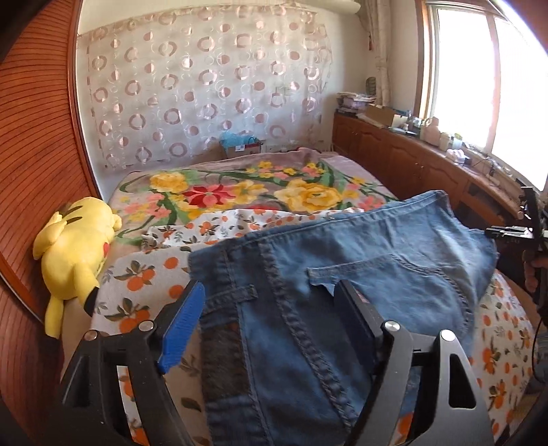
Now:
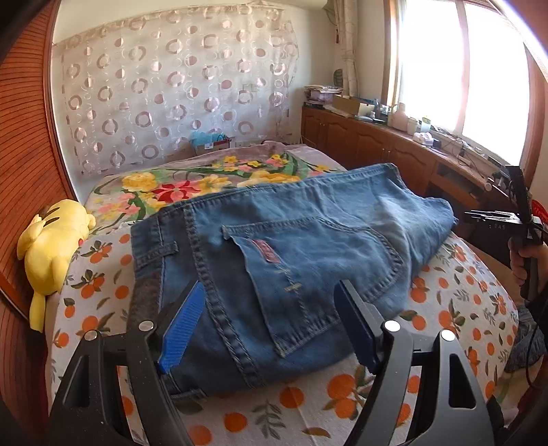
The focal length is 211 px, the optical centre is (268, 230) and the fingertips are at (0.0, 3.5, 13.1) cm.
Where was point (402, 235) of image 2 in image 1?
[470, 282]
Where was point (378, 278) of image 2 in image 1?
[456, 329]
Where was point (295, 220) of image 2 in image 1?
[373, 259]
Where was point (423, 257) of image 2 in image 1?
[477, 299]
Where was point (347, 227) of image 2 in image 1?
[418, 268]
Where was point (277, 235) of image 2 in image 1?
[360, 277]
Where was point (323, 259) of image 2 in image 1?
[412, 311]
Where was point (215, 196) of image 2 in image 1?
[294, 229]
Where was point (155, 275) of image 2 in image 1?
[230, 326]
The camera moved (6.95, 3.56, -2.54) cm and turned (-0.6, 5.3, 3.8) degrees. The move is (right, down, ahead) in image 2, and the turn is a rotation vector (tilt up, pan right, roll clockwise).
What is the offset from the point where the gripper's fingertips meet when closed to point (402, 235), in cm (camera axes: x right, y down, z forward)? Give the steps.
In image 1: (470, 282)
Lens distortion: too large to triangulate
Depth by eye ≈ 19.4 cm
Right of the camera ≈ 14.3 cm
Down from the camera ≈ 0.6 cm
Offset = (right, down, depth) - fingertips = (14.3, 0.6, 19.4) - (0.0, 3.5, 13.1) = (14.3, -2.9, 6.3) cm
Is that point where the fingertips would close? no
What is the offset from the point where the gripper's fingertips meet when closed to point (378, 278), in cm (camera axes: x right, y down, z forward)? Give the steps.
In image 1: (456, 329)
Lens distortion: too large to triangulate
Depth by eye ≈ 15.8 cm
Right of the camera ≈ 9.2 cm
Down from the camera ≈ 4.1 cm
Offset = (right, down, depth) - fingertips = (9.2, 4.1, 15.8) - (0.0, 3.5, 13.1) = (9.2, 0.6, 2.7) cm
Is that point where the fingertips would close? no
